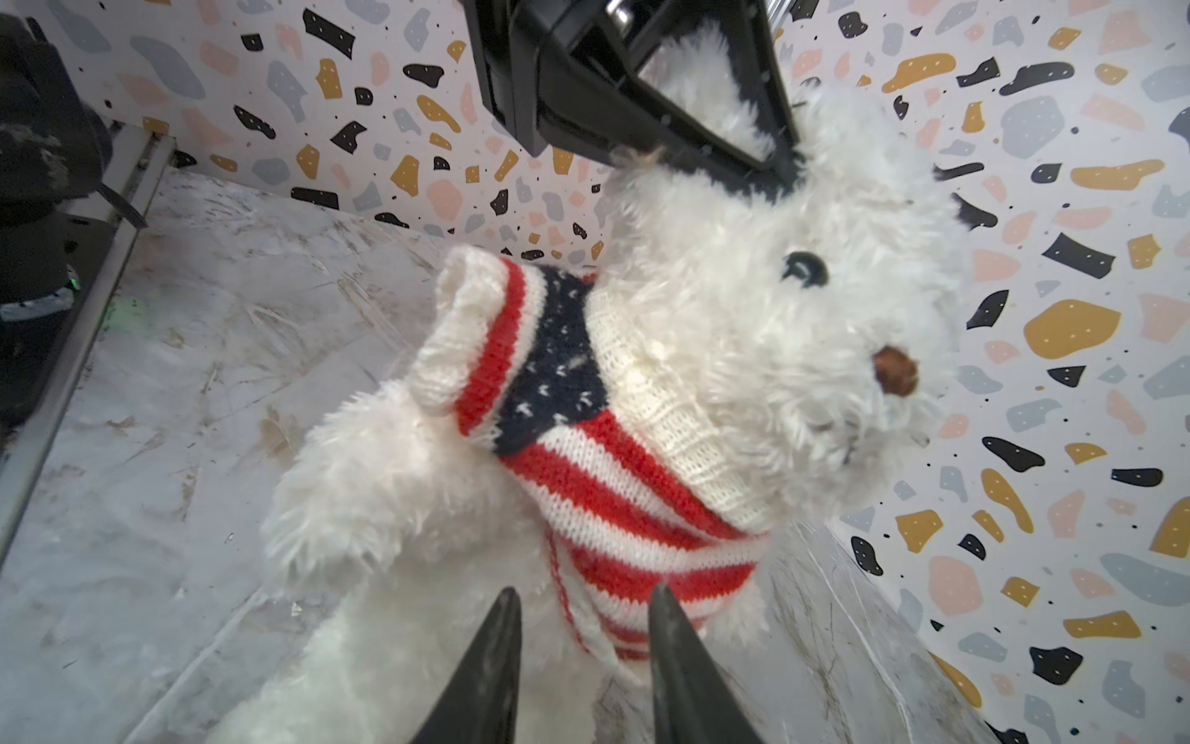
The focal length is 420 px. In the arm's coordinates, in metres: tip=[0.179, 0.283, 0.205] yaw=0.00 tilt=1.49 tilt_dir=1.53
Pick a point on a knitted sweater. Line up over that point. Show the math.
Knitted sweater: pixel (580, 419)
Spot straight below the gripper: below the image
Gap right in the image: about -0.011 m
Gap up in the image: about 0.033 m
Image right, in the arm's axes = (cos(yaw), sin(yaw)) = (cos(0.00), sin(0.00)) = (1.000, 0.000)
Image up, in the arm's axes = (-sin(yaw), cos(yaw)) = (0.000, 1.000)
Move = gap right * image right + gap up * image up = -0.011 * (1.000, 0.000) + 0.033 * (0.000, 1.000) = (-0.011, 0.033) m
Target = tip + move = (0.179, 0.283) + (-0.011, 0.033) = (0.168, 0.316) m
Distance to move = sqrt((-0.011)^2 + 0.033^2) = 0.035 m
Lined up already (within 0.02 m)? 0.035 >= 0.02, so no
